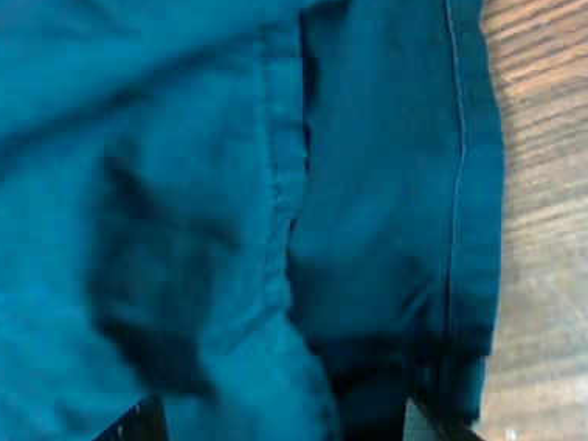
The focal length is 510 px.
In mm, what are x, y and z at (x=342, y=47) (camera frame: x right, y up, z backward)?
(13, 48, -141)

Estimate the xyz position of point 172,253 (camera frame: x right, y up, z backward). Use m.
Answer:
(-0.039, -0.011, -0.161)

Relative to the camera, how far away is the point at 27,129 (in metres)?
0.167

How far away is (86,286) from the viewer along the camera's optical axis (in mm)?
169

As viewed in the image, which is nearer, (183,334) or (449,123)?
(449,123)

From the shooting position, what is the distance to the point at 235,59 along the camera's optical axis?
14.9cm

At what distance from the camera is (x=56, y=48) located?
15.9cm

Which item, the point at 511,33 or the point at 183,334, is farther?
the point at 183,334

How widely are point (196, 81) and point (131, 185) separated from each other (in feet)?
0.128

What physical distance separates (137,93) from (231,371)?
9.2cm

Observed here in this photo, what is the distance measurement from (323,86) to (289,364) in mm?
85

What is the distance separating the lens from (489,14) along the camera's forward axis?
135 mm

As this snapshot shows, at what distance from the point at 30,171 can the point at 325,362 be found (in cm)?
11.6

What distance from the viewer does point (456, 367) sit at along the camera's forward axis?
14.6cm

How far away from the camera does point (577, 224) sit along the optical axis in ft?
0.449

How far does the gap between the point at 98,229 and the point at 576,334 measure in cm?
15.0

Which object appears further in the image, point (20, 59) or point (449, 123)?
point (20, 59)

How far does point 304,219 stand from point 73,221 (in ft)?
0.257

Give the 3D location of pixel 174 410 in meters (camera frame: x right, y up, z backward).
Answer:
(-0.040, -0.064, -0.168)

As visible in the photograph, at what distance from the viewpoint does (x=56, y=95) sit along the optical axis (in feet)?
0.530

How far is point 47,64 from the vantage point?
0.161 m
